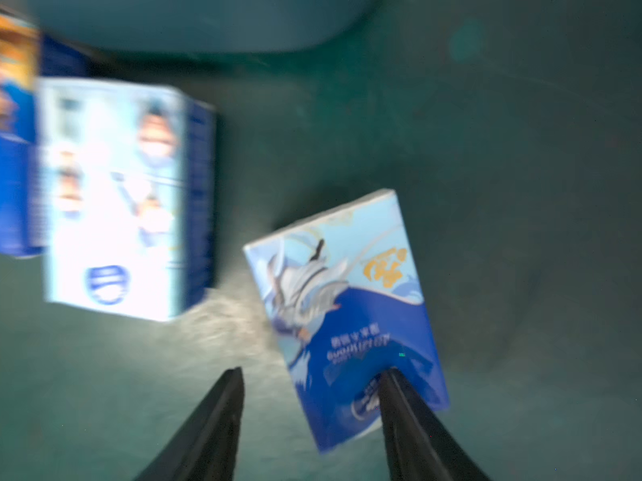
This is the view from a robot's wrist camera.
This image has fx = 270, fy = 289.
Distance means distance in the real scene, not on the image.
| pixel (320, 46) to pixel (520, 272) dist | 11.5 cm |
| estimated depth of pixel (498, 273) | 11.7 cm |
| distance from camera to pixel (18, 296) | 11.6 cm |
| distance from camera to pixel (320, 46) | 10.1 cm |
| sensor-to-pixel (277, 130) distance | 10.4 cm |
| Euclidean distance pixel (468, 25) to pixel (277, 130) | 7.8 cm |
